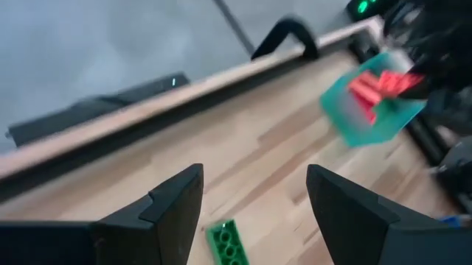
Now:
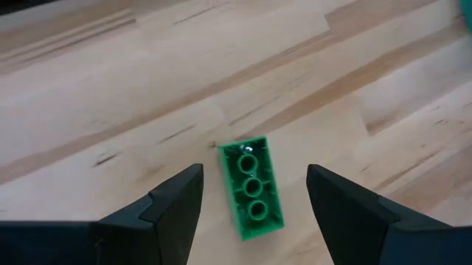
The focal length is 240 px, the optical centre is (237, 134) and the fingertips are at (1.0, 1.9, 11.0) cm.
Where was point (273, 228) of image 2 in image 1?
out of view
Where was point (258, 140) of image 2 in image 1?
[229, 221]
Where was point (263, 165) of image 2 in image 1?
[234, 237]
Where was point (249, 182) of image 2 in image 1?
[227, 249]
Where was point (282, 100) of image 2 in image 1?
[240, 193]
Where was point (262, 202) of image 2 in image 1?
[237, 260]
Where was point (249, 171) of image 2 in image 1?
[227, 241]
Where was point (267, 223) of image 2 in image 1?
out of view
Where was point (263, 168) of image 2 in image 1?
[234, 238]
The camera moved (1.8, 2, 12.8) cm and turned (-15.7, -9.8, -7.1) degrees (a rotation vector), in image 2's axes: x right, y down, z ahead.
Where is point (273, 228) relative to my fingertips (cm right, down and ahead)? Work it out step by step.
In image 1: out of view, so can't triangulate
Depth ≈ 15.8 cm
Right of the camera = (x - centre x) * depth / focal length = (273 - 237) * 15.8 / 240 = 2.4 cm
Down from the camera = (y - centre y) * depth / focal length = (228 - 134) * 15.8 / 240 = 6.2 cm
Offset = (right, down, depth) - fingertips = (2.4, 6.2, 15.8) - (1.0, 1.9, 11.0) = (1.4, 4.3, 4.8) cm
Between the fingers? no
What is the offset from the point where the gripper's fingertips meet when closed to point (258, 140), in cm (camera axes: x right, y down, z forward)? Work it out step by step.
In image 1: (229, 221)
Lens distortion: small, but there's too little parallax to triangulate reliably
Depth ≈ 16.4 cm
Right of the camera = (x - centre x) * depth / focal length = (258 - 237) * 16.4 / 240 = 1.4 cm
Down from the camera = (y - centre y) * depth / focal length = (140 - 134) * 16.4 / 240 = 0.4 cm
Offset = (right, down, depth) - fingertips = (1.4, 0.4, 16.4) - (1.0, 1.9, 11.0) = (0.4, -1.5, 5.4) cm
Between the fingers? no
